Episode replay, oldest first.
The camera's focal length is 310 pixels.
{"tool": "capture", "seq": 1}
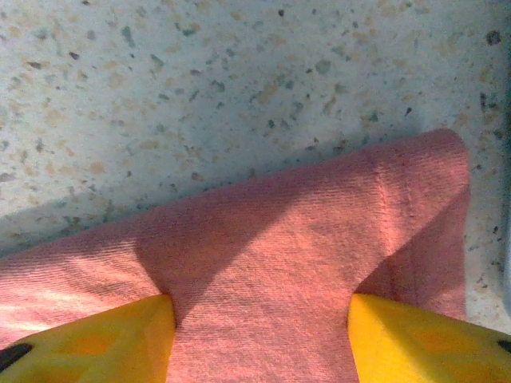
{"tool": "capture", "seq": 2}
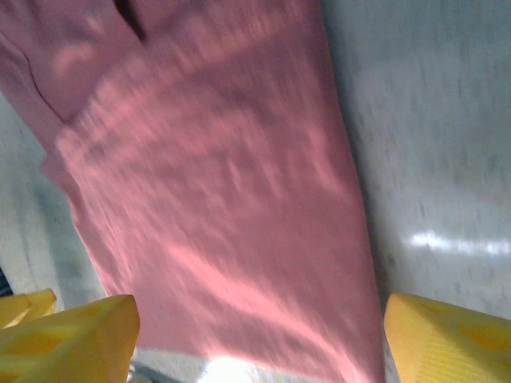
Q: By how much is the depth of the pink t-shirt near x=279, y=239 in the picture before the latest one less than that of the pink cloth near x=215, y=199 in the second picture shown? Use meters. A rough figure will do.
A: 0.09
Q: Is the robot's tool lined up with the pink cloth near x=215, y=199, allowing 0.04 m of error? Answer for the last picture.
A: Yep
